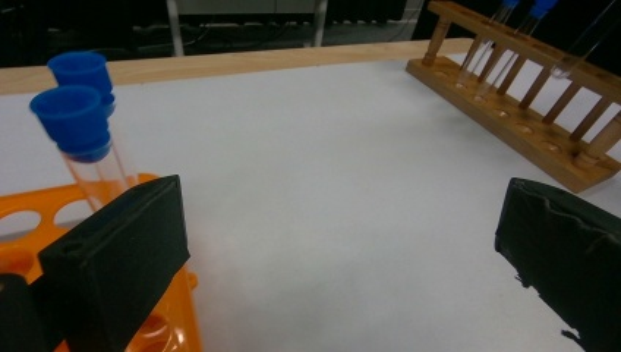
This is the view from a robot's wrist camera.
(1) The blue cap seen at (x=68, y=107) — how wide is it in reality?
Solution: 0.6 inches
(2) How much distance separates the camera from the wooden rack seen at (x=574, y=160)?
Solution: 11.3 inches
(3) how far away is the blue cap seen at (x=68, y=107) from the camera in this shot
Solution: 3.6 inches
